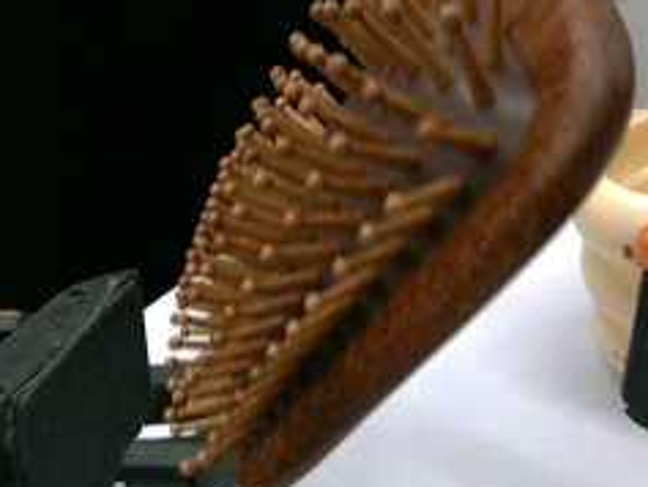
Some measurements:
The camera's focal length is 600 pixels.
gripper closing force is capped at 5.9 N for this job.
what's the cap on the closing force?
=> it's capped at 5.9 N.
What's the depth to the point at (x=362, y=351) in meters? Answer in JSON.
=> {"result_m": 0.097}
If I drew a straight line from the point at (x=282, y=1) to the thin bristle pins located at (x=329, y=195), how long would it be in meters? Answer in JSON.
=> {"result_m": 1.474}
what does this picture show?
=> a close-up of a wooden hairbrush with ball-tipped bristles, with dark gripper parts at the edges, a white surface below and a cream-coloured object at the right.
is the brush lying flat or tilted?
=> it's tilted at an angle.
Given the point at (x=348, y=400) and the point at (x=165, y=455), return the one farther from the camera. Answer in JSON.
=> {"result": "point at (x=165, y=455)"}
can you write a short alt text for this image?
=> close-up of a brown wooden paddle brush seen from a gripper's camera.
